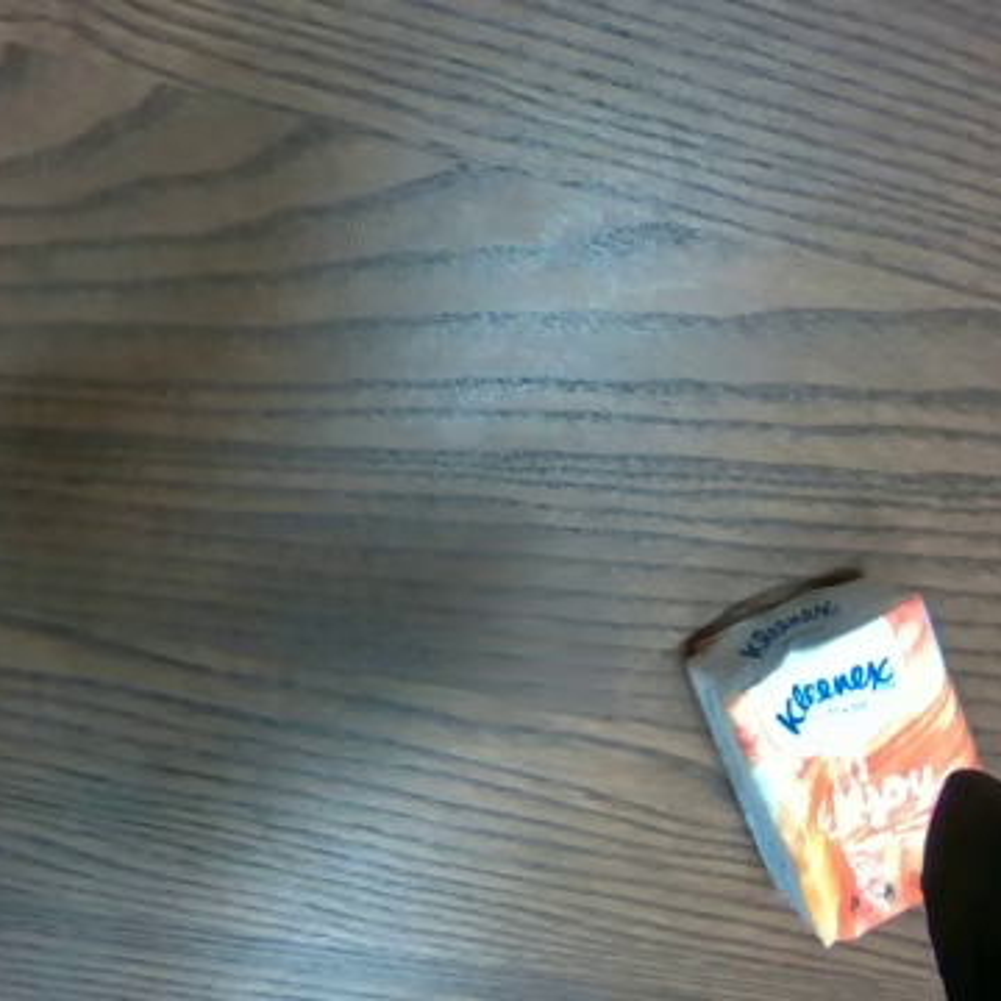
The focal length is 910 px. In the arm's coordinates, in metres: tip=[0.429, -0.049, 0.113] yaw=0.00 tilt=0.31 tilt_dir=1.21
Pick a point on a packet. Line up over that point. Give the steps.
Packet: pixel (813, 663)
Where the gripper would land: (377, 564)
Offset right in the image ≈ 0.097 m
Offset up in the image ≈ -0.019 m
Image right, in the arm's axes = (cos(yaw), sin(yaw)) = (cos(0.00), sin(0.00)) = (1.000, 0.000)
Image up, in the arm's axes = (-sin(yaw), cos(yaw)) = (0.000, 1.000)
Move = offset right × image right + offset up × image up = 0.097 × (1.000, 0.000) + (-0.019) × (0.000, 1.000) = (0.097, -0.019) m
New position = tip + move = (0.429, -0.049) + (0.097, -0.019) = (0.526, -0.068) m
Distance to move = √(0.097² + (-0.019)²) = 0.099 m
Lined up before moving (within 0.02 m)? 0.099 ≥ 0.02, so no
